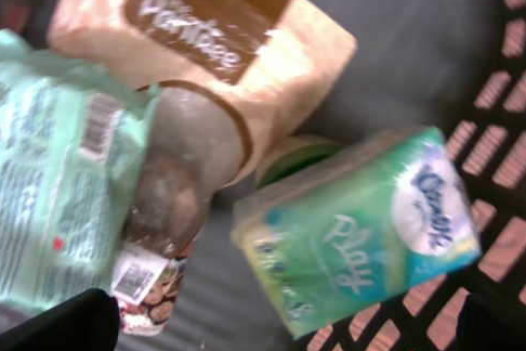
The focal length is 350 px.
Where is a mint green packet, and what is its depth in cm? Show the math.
Position in the image: (62, 120)
Opposite edges: (14, 305), (72, 59)
Size in pixels = √((72 - 14)² + (305 - 59)²) = 253 px
Actual size ≈ 11.9 cm
Distance from the camera = focal length · actual size / size in pixels = 350 · 11.9 / 253 = 16.5 cm
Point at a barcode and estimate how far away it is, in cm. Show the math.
Position in the image: (105, 106)
Opposite edges: (88, 158), (108, 96)
Size in pixels = √((108 - 88)² + (158 - 96)²) = 65 px
Actual size ≈ 2.8 cm
Distance from the camera = focal length · actual size / size in pixels = 350 · 2.8 / 65 = 15.1 cm
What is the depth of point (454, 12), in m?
0.20
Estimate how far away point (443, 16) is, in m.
0.20
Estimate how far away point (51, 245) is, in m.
0.16
